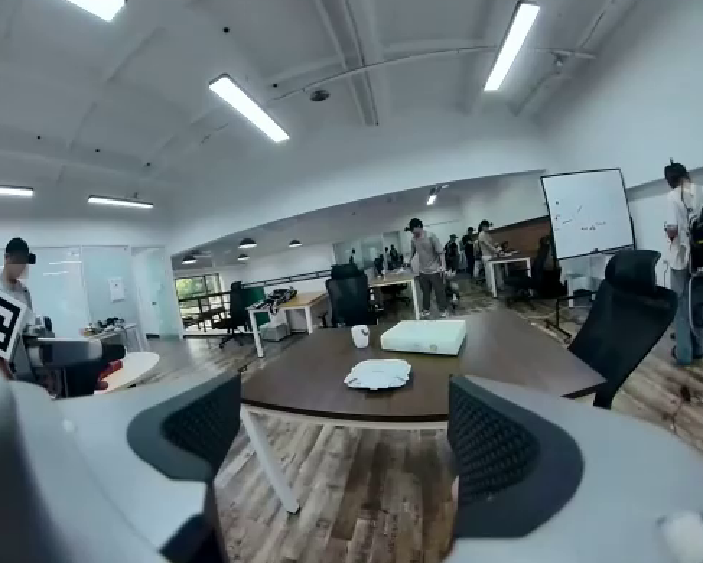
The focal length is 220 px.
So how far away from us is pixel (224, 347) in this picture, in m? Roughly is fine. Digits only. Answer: 3.8
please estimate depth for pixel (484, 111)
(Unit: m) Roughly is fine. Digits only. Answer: 2.8
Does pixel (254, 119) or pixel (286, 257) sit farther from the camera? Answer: pixel (286, 257)
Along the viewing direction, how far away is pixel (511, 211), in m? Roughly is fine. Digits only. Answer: 4.0
